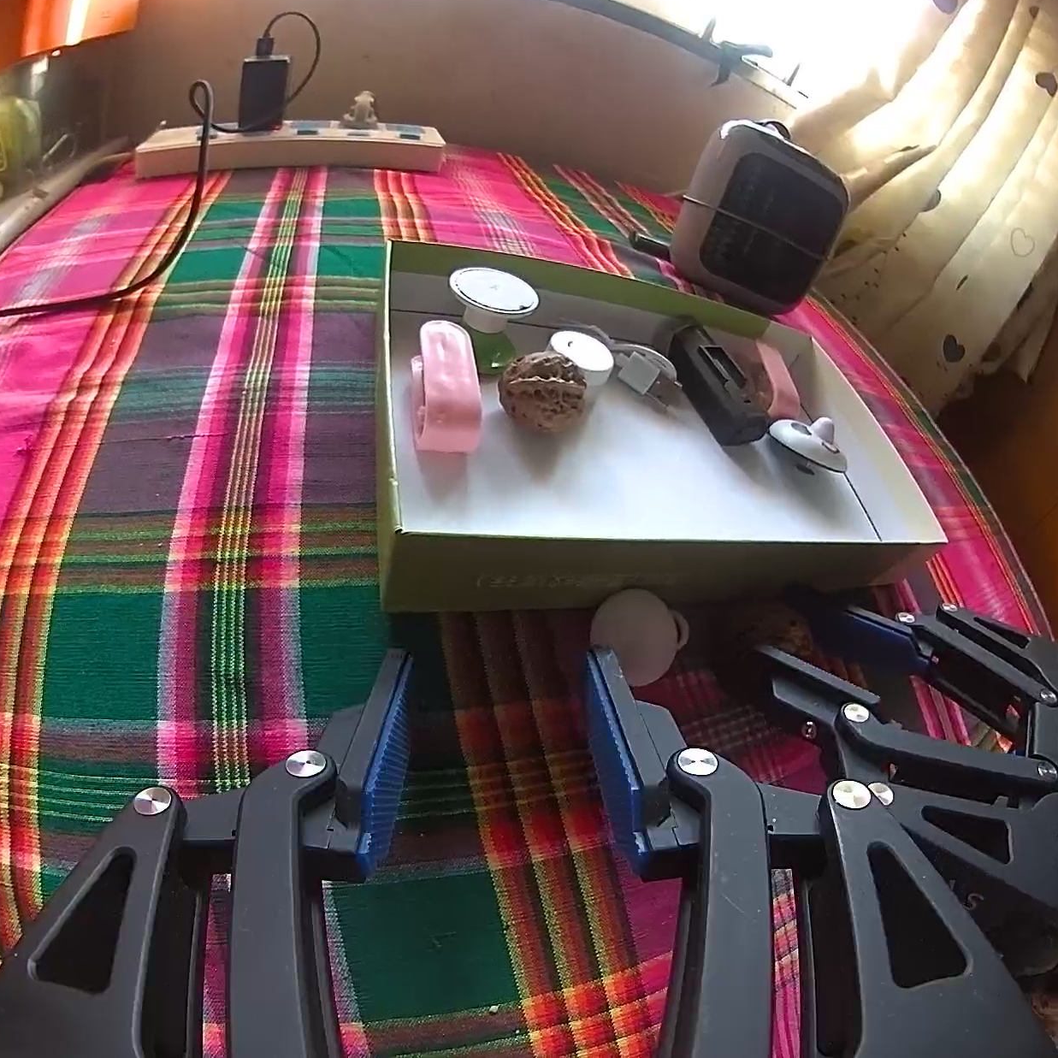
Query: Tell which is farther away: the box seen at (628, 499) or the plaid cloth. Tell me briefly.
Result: I'd go with the box.
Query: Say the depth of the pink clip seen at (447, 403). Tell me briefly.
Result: The camera is 0.153 m from the pink clip seen at (447, 403).
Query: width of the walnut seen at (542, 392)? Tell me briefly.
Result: Around 0.030 m, I'd say.
